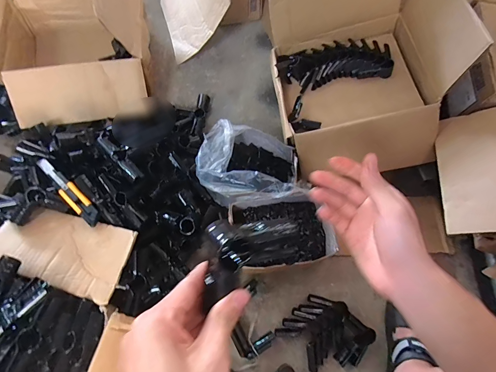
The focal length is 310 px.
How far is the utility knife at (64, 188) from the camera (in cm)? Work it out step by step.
Opposite edges: (38, 160), (97, 222)
Physical size across the line of sight ≈ 17.3 cm
Apparent size = √((97 - 38)² + (222 - 160)²) = 86 px
Distance from the camera = focal length × physical size / apparent size = 310 × 17.3 / 86 = 62.4 cm
